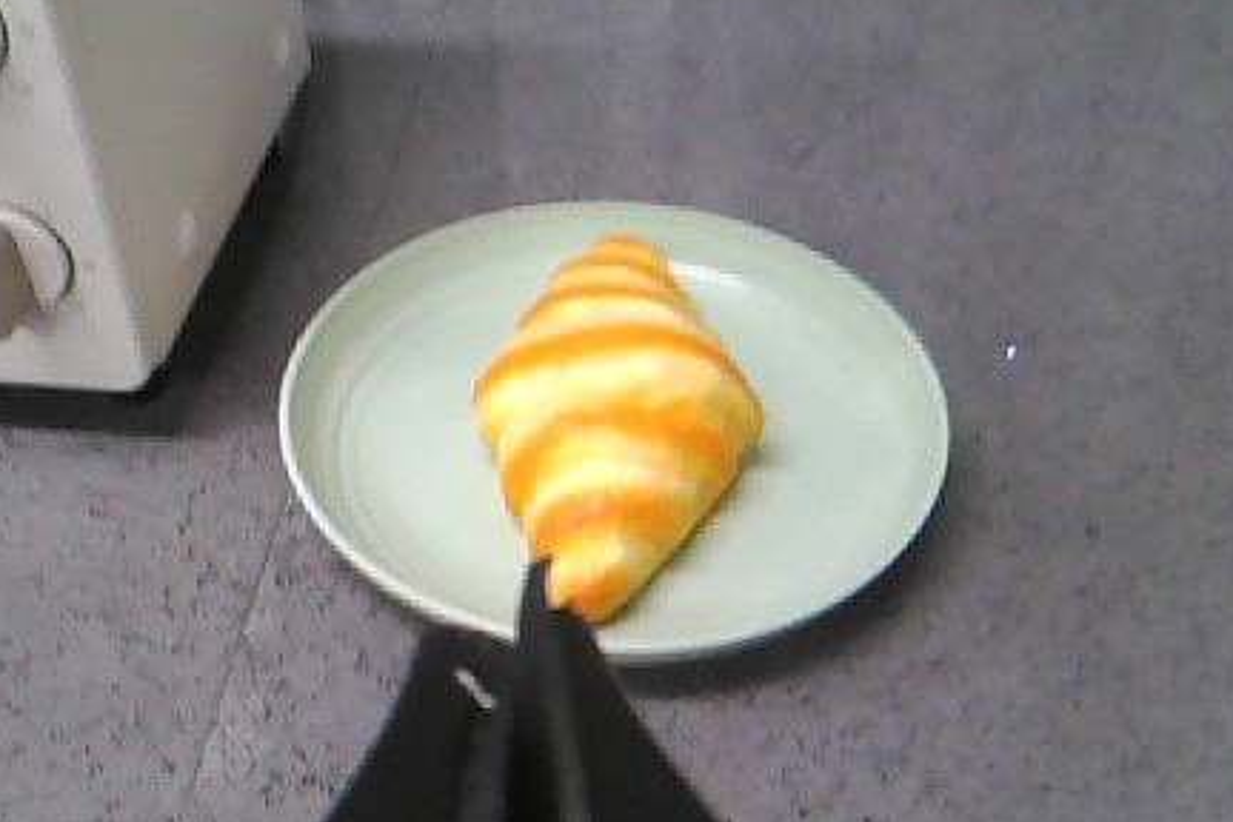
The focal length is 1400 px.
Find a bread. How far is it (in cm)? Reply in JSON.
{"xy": [620, 415], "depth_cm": 38.6}
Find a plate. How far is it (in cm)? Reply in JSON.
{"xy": [392, 466], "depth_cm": 43.0}
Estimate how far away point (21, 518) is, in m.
0.425
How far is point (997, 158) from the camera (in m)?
0.559
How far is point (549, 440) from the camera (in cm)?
38.9
